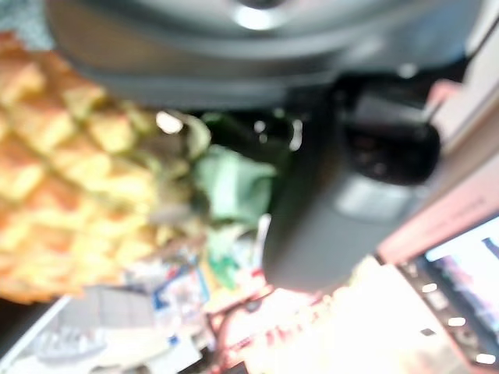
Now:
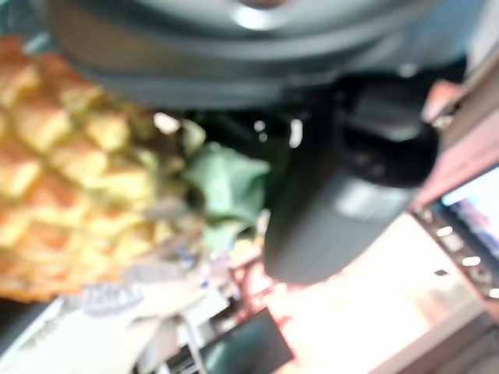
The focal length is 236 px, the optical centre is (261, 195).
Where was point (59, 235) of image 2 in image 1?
moved
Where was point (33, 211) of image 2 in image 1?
moved
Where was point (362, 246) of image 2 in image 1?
on the gripper
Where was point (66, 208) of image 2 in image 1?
moved
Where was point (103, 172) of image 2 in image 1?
moved
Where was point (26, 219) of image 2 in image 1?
moved
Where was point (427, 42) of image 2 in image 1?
on the gripper
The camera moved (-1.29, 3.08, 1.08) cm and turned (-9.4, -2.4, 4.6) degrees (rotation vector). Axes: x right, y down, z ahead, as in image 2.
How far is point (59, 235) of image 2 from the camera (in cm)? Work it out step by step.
Same point in image 1: it moved, so can't triangulate
Estimated depth ≈ 9.7 cm
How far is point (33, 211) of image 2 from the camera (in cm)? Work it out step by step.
Same point in image 1: it moved, so can't triangulate
Estimated depth ≈ 8.7 cm
